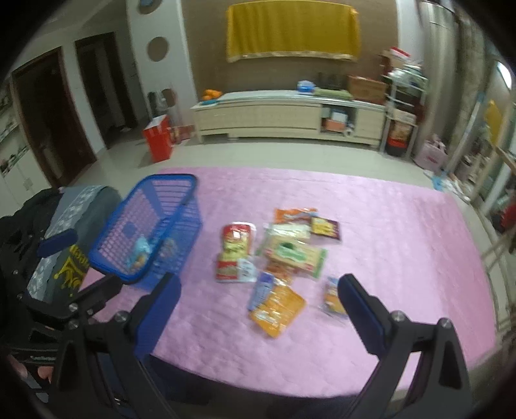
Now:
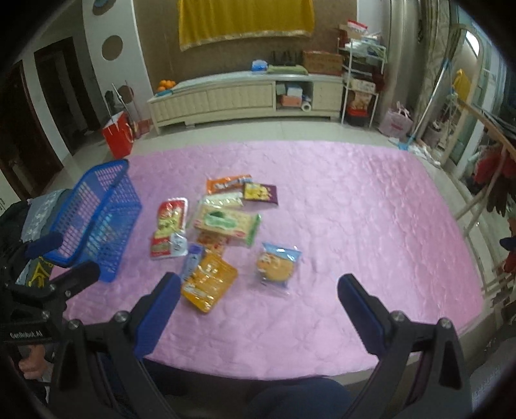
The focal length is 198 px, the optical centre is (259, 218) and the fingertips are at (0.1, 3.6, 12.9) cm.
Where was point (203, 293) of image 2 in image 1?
[274, 320]
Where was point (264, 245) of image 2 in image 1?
[330, 279]
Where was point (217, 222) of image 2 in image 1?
[288, 254]
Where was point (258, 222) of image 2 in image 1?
[324, 257]
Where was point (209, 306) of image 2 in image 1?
[278, 333]
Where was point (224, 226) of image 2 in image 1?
[295, 258]
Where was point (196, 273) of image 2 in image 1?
[267, 301]
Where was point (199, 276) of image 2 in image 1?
[270, 304]
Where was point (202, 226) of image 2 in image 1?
[273, 256]
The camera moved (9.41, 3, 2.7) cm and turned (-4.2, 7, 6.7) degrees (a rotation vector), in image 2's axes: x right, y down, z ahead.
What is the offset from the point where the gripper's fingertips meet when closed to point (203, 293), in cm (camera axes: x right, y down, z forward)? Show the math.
Match in image 1: (274, 320)
Lens distortion: too large to triangulate
Depth by eye ~ 28.3 cm
Right of the camera ~ -8.7 cm
Down from the camera ~ 11.7 cm
Offset = (right, down, depth) - fingertips = (-8.7, 11.7, 28.3) - (0.1, 3.6, 12.9) = (-8.8, 8.1, 15.4) cm
Would closing now pinch that exact spot? no
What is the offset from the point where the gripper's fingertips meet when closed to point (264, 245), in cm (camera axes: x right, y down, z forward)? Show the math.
Match in image 1: (330, 279)
Lens distortion: too large to triangulate
Depth by eye ~ 33.0 cm
Right of the camera = (x - centre x) * depth / focal length = (264 - 259) * 33.0 / 198 = 0.8 cm
Down from the camera = (y - centre y) * depth / focal length = (245 - 218) * 33.0 / 198 = 4.5 cm
Offset = (right, down, depth) - fingertips = (0.8, 4.5, 33.0) - (0.1, 3.6, 12.9) = (0.7, 0.9, 20.1) cm
Would closing now pinch that exact spot? no
